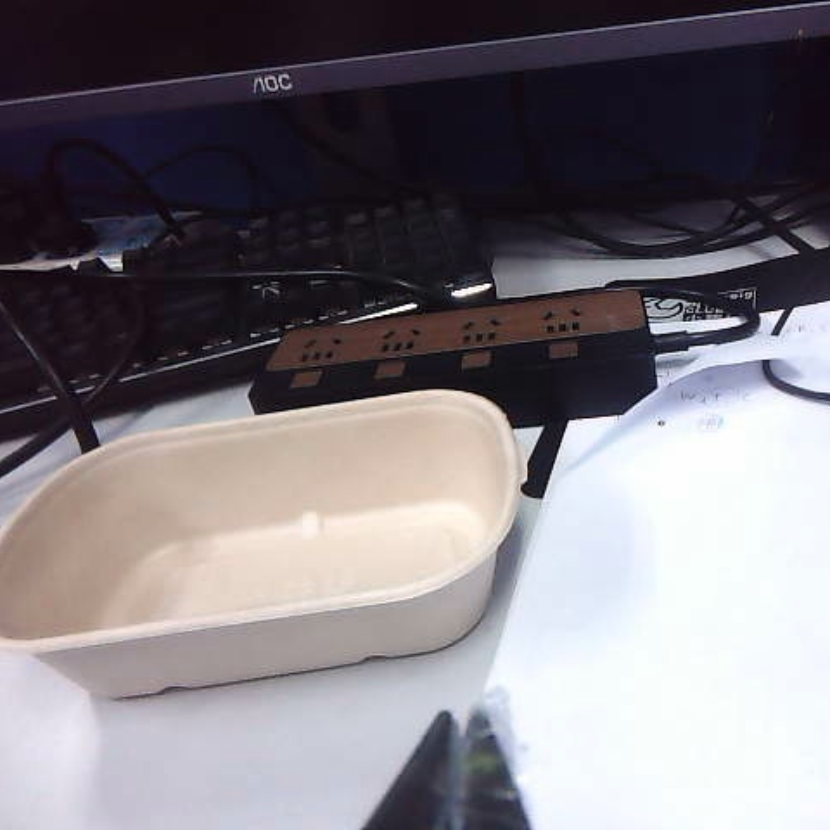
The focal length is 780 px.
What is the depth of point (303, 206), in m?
0.53
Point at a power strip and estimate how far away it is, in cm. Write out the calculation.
Pixel: (568, 355)
Edges: (251, 398), (654, 345)
Size in pixels = sqrt((654 - 251)**2 + (398 - 345)**2) = 406 px
Physical size ~ 19.3 cm
Depth = focal length * physical size / size in pixels = 780 * 19.3 / 406 = 37.1 cm
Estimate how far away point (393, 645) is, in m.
0.26
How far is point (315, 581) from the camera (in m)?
0.31
